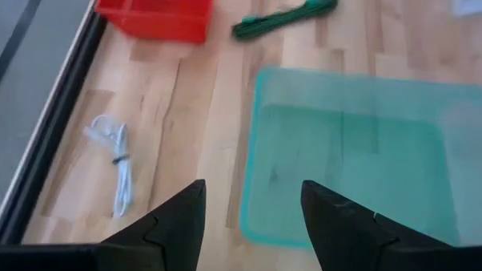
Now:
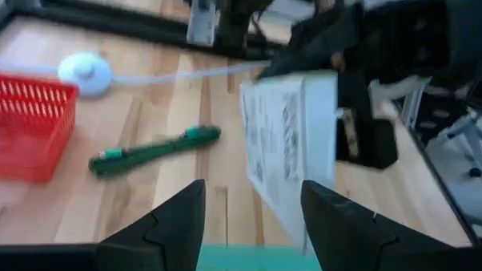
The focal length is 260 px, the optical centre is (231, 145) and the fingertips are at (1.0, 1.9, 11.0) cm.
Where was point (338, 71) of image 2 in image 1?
out of view
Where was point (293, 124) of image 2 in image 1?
out of view
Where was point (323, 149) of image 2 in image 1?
out of view
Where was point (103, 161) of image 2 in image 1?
[241, 26]
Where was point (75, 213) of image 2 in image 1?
[226, 66]
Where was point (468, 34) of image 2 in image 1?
out of view
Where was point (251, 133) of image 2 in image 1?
out of view
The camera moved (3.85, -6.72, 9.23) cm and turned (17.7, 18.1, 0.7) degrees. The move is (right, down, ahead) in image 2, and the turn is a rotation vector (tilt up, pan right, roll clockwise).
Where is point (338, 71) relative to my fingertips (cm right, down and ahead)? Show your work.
Match in image 1: out of view, so can't triangulate
Depth by eye ~ 18.6 cm
Right of the camera = (x - centre x) * depth / focal length = (338 - 231) * 18.6 / 260 = 7.7 cm
Down from the camera = (y - centre y) * depth / focal length = (71 - 145) * 18.6 / 260 = -5.3 cm
Offset = (right, down, depth) - fingertips = (7.7, -5.3, 18.6) - (1.0, 1.9, 11.0) = (6.7, -7.2, 7.6) cm
Would closing now pinch that exact spot? no
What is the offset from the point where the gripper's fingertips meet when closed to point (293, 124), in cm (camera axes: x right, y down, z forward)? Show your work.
Match in image 1: out of view, so can't triangulate
Depth by eye ~ 11.8 cm
Right of the camera = (x - centre x) * depth / focal length = (293 - 231) * 11.8 / 260 = 2.8 cm
Down from the camera = (y - centre y) * depth / focal length = (124 - 145) * 11.8 / 260 = -1.0 cm
Offset = (right, down, depth) - fingertips = (2.8, -1.0, 11.8) - (1.0, 1.9, 11.0) = (1.8, -2.9, 0.8) cm
Would closing now pinch that exact spot? no
